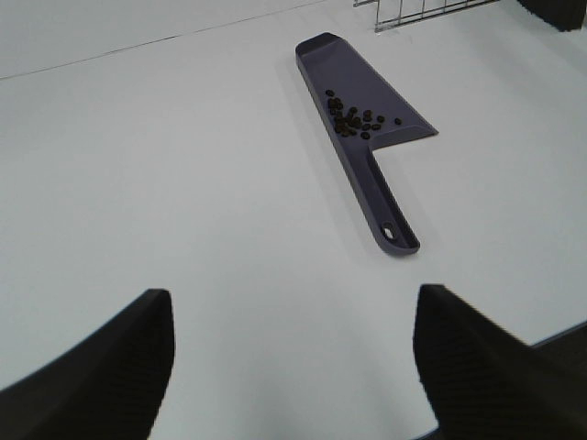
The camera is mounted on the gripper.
distance camera to point (446, 218): 423 millimeters
foreground pick, point (570, 410) vs point (537, 289): point (570, 410)
point (115, 346) distance from viewpoint: 87 millimeters
which nearer point (342, 375) vs point (121, 294): point (342, 375)
range point (382, 339) to point (115, 346): 299 millimeters
point (382, 339) camera range: 356 millimeters
